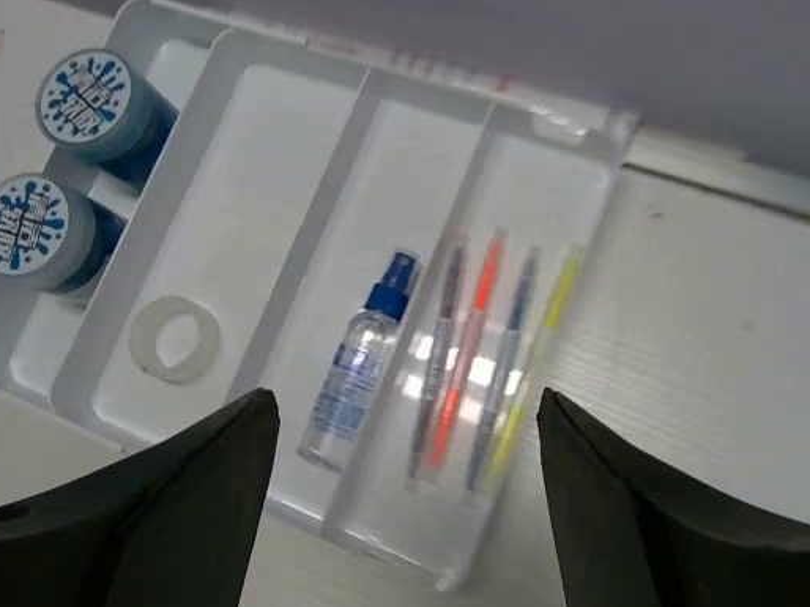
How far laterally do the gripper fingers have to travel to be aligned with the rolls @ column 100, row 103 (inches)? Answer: 7 in to the left.
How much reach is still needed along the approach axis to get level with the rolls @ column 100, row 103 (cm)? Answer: Around 24 cm.
